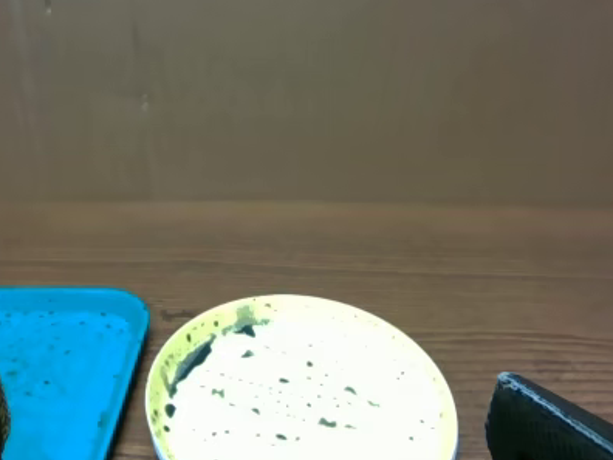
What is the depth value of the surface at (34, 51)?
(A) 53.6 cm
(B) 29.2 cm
(A) 53.6 cm
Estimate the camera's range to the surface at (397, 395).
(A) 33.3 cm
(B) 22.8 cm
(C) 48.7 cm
(A) 33.3 cm
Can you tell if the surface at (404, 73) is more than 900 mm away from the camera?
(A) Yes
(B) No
(B) No
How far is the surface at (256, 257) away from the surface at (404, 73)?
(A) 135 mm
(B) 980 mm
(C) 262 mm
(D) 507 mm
(C) 262 mm
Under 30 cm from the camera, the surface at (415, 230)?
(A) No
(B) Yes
(A) No
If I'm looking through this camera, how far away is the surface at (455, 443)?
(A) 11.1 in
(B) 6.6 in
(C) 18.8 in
(A) 11.1 in
